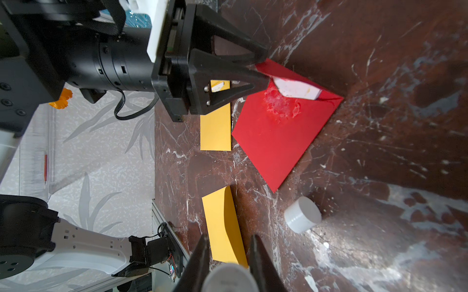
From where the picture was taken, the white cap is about 0.140 metres away.
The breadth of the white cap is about 0.031 metres.
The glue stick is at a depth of 0.063 metres.
